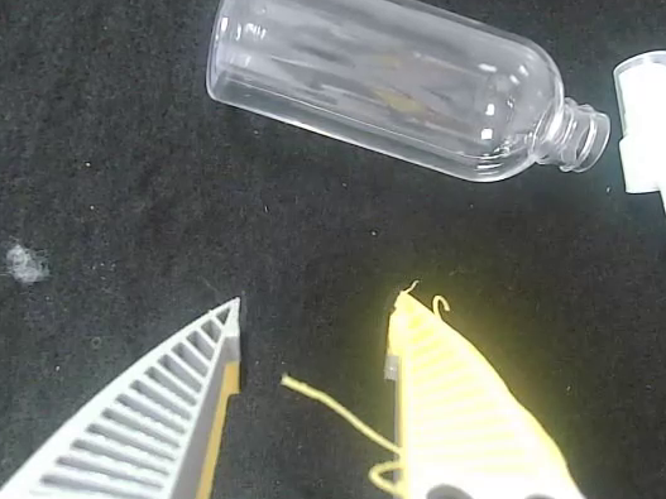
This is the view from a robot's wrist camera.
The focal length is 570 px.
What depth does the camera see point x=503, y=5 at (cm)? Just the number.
19.7
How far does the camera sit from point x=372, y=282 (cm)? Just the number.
18.1
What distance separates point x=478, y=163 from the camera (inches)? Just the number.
6.8
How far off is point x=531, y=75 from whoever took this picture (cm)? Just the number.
15.9
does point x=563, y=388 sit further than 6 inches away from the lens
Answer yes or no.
yes
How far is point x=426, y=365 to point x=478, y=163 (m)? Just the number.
0.080
